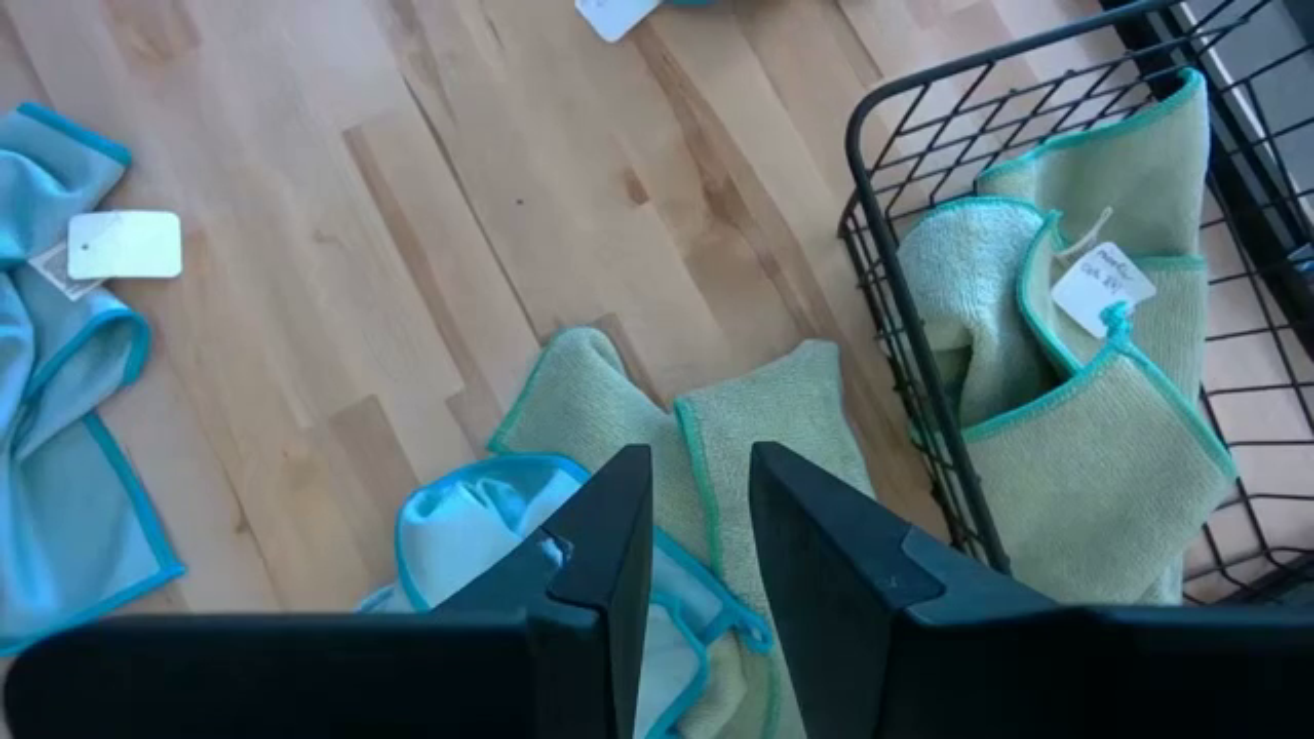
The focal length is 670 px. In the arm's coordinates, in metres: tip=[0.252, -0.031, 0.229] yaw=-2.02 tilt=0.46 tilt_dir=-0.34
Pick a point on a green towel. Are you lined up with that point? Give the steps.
Green towel: at (582, 413)
Going straight down, the gripper lands at: (702, 451)
Offset right in the image ≈ -0.056 m
Offset up in the image ≈ 0.016 m
Image right, in the arm's axes = (cos(yaw), sin(yaw)) = (cos(-2.02), sin(-2.02)) = (-0.434, -0.901)
Image up, in the arm's axes = (-sin(yaw), cos(yaw)) = (0.901, -0.434)
Move = offset right × image right + offset up × image up = -0.056 × (-0.434, -0.901) + 0.016 × (0.901, -0.434) = (0.039, 0.044) m
Target = tip + move = (0.252, -0.031) + (0.039, 0.044) = (0.291, 0.013) m
Length of the move = √(0.039² + 0.044²) = 0.059 m
Lined up (within 0.02 m)? 0.059 ≥ 0.02, so no
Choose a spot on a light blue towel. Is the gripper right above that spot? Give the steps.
Light blue towel: at (85, 545)
Going straight down, the gripper lands at: (702, 451)
Offset right in the image ≈ -0.312 m
Offset up in the image ≈ -0.049 m
Image right, in the arm's axes = (cos(yaw), sin(yaw)) = (cos(-2.02), sin(-2.02)) = (-0.434, -0.901)
Image up, in the arm's axes = (-sin(yaw), cos(yaw)) = (0.901, -0.434)
Move = offset right × image right + offset up × image up = -0.312 × (-0.434, -0.901) + (-0.049) × (0.901, -0.434) = (0.091, 0.302) m
Target = tip + move = (0.252, -0.031) + (0.091, 0.302) = (0.343, 0.271) m
Length of the move = √(0.091² + 0.302²) = 0.315 m
Lined up (within 0.02 m)? 0.315 ≥ 0.02, so no
